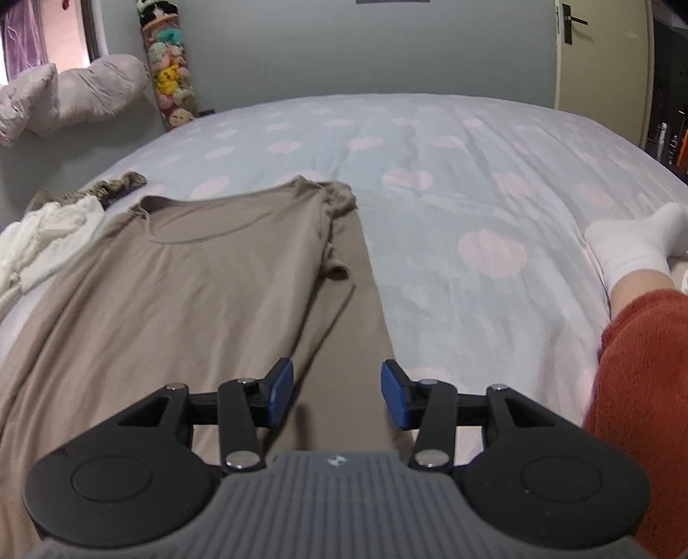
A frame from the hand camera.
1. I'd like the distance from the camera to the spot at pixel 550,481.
About 1.7 inches from the camera.
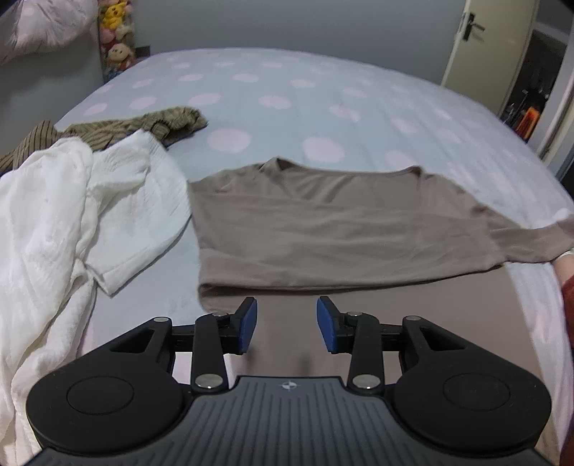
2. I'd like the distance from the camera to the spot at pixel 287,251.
About 10.4 inches from the camera.
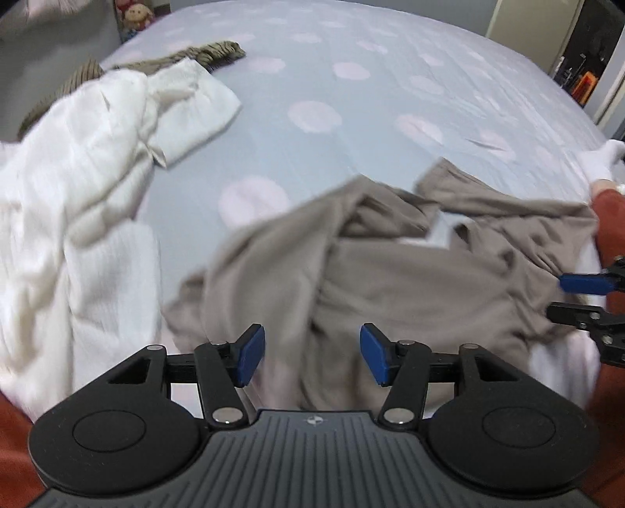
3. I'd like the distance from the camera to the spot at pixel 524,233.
About 10.4 inches from the camera.
